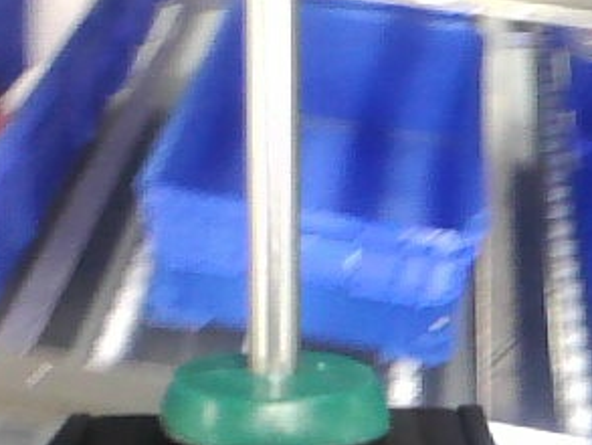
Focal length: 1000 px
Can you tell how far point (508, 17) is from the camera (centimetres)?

56.5 cm

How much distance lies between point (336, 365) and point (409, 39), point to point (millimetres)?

991 mm

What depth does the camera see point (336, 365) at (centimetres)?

11.0 cm

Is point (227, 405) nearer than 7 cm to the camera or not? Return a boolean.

false

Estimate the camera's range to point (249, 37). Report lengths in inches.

3.8 in

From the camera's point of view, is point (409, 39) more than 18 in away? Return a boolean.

true

